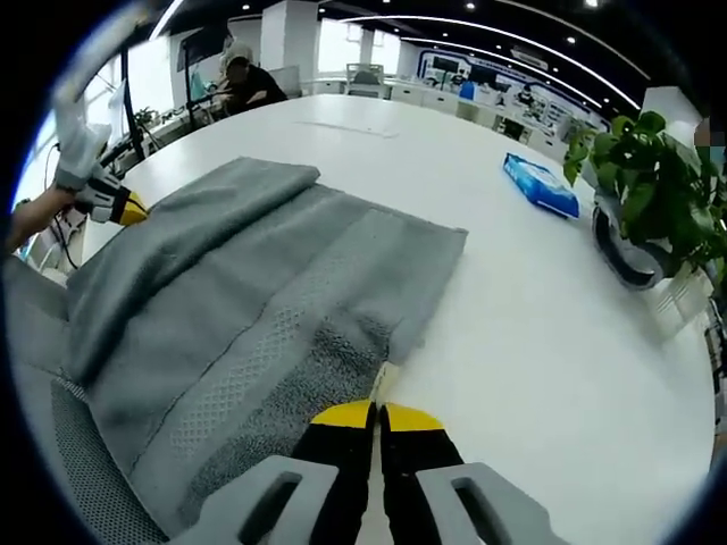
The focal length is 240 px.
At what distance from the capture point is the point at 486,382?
13.1 centimetres

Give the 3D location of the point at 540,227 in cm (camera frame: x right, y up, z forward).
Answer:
(22.4, 8.3, 26.1)

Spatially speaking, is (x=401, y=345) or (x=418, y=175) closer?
(x=401, y=345)

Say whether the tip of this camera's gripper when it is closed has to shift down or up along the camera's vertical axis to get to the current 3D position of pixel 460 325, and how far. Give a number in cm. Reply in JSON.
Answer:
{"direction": "up", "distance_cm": 3.0}

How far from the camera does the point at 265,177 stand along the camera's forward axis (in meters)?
0.231

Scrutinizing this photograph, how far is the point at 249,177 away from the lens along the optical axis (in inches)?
9.07

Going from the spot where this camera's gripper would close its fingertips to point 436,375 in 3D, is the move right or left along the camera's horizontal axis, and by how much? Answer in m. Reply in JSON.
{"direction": "right", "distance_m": 0.026}

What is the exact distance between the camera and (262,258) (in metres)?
0.164

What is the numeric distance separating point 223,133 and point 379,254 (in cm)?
64.6

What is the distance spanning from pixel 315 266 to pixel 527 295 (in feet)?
0.585

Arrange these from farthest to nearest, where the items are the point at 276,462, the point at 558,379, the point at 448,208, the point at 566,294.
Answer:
the point at 448,208 > the point at 566,294 > the point at 558,379 > the point at 276,462

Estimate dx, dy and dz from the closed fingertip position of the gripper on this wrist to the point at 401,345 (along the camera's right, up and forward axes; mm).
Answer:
(4, 23, 7)

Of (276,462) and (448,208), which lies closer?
(276,462)

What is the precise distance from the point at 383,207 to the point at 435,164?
0.198 meters

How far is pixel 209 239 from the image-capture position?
0.546ft

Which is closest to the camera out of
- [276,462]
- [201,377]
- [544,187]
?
[276,462]

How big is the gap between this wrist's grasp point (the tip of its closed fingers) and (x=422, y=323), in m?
0.043

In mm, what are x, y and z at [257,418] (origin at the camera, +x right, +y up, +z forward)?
(-59, -65, 98)

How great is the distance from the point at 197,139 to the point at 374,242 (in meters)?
0.717

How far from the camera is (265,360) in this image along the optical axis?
11.7 centimetres

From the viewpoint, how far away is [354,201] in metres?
0.216

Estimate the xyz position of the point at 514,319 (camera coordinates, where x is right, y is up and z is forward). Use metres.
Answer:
(0.109, -0.024, 0.163)

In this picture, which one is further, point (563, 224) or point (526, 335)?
point (563, 224)

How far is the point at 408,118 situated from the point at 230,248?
664 millimetres

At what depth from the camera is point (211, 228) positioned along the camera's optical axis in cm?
16.9

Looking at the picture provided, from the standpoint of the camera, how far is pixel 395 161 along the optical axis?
0.322 m

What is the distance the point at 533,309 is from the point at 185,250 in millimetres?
299
